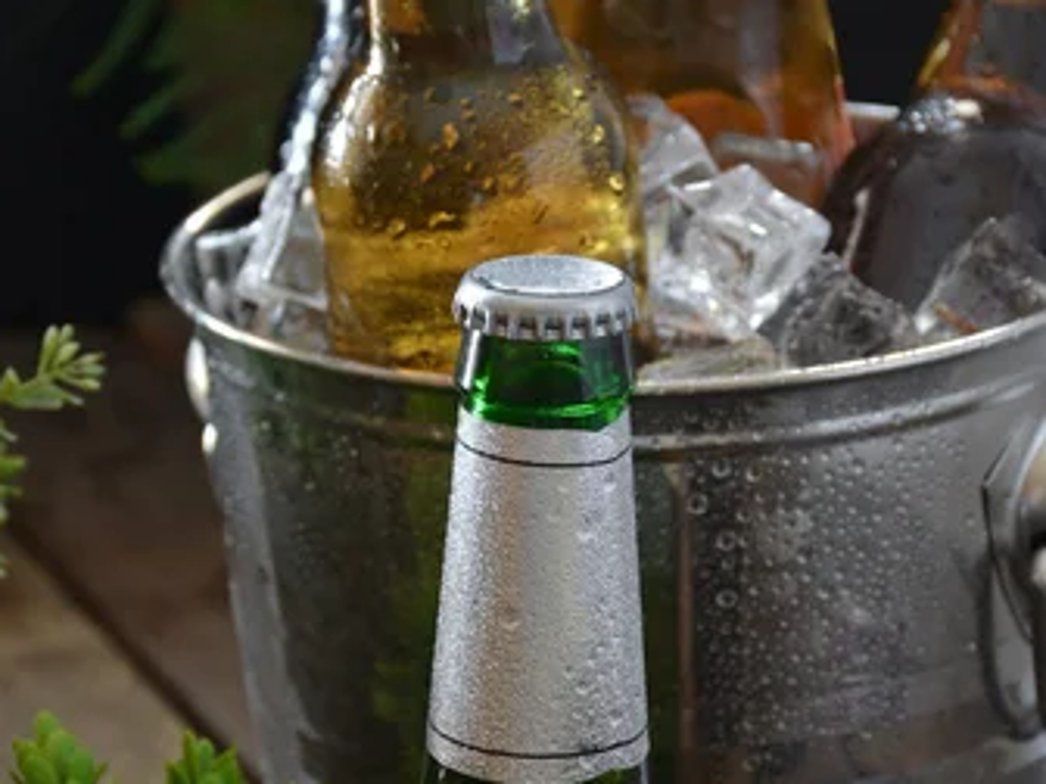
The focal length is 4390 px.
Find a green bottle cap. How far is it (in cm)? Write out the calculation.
Location: (546, 300)
Opposite edges: (456, 297), (633, 300)
Size in the image = √((633 − 456)² + (300 − 297)²) = 177 px
Actual size ≈ 2.8 cm
Depth = focal length × actual size ÷ size in the image = 4390 × 2.8 ÷ 177 = 69.4 cm
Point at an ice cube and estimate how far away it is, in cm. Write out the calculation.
Location: (730, 256)
Opposite edges: (658, 340), (786, 197)
Size in the image = √((786 − 658)² + (340 − 197)²) = 192 px
Actual size ≈ 3.7 cm
Depth = focal length × actual size ÷ size in the image = 4390 × 3.7 ÷ 192 = 84.6 cm
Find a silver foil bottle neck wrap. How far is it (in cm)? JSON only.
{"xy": [540, 608], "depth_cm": 69.8}
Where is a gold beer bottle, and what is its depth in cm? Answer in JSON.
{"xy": [452, 14], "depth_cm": 81.8}
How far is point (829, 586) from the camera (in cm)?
79.7
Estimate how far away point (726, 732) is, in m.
0.802
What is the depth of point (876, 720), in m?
0.809
